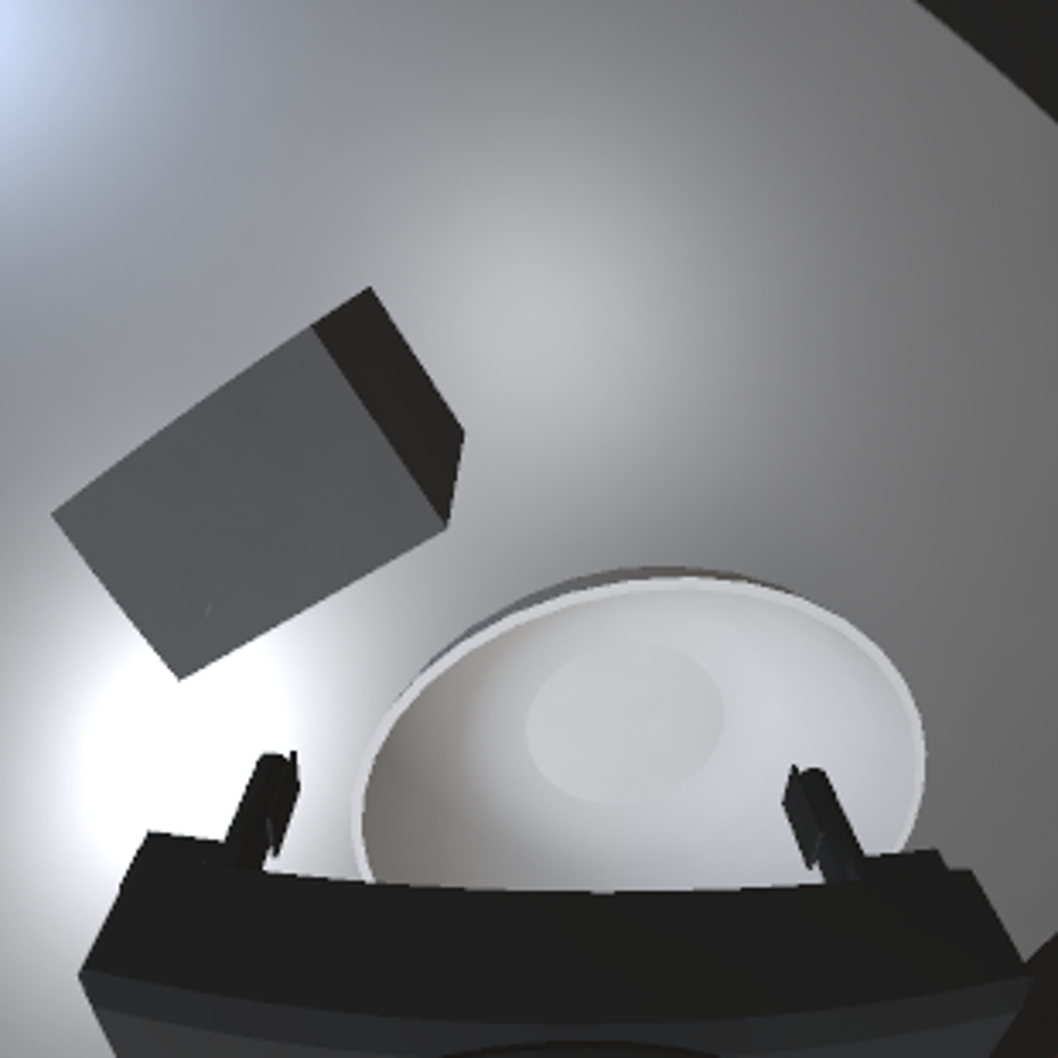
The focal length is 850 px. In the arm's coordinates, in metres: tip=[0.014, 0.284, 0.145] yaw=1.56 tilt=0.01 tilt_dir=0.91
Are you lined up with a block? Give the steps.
Block: pixel (274, 489)
Where the gripper would land: (535, 605)
Error right in the picture ≈ -0.056 m
Error up in the picture ≈ 0.044 m
Picture right, in the arm's axes = (cos(yaw), sin(yaw)) = (cos(1.56), sin(1.56)) = (0.011, 1.000)
Picture up, in the arm's axes = (-sin(yaw), cos(yaw)) = (-1.000, 0.011)
Move = error right × picture right + error up × picture up = -0.056 × (0.011, 1.000) + 0.044 × (-1.000, 0.011) = (-0.045, -0.056) m
Goal = tip + move = (0.014, 0.284) + (-0.045, -0.056) = (-0.031, 0.228) m
Distance to move = √((-0.045)² + (-0.056)²) = 0.072 m
Lined up (within 0.02 m)? 0.072 ≥ 0.02, so no
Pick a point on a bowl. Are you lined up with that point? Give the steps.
Bowl: pixel (636, 742)
Where the gripper would land: (535, 605)
Error right in the picture ≈ 0.038 m
Error up in the picture ≈ -0.065 m
Picture right, in the arm's axes = (cos(yaw), sin(yaw)) = (cos(1.56), sin(1.56)) = (0.011, 1.000)
Picture up, in the arm's axes = (-sin(yaw), cos(yaw)) = (-1.000, 0.011)
Move = error right × picture right + error up × picture up = 0.038 × (0.011, 1.000) + (-0.065) × (-1.000, 0.011) = (0.065, 0.037) m
Goal = tip + move = (0.014, 0.284) + (0.065, 0.037) = (0.079, 0.321) m
Distance to move = √(0.065² + 0.037²) = 0.075 m
Lined up (within 0.02 m)? 0.075 ≥ 0.02, so no
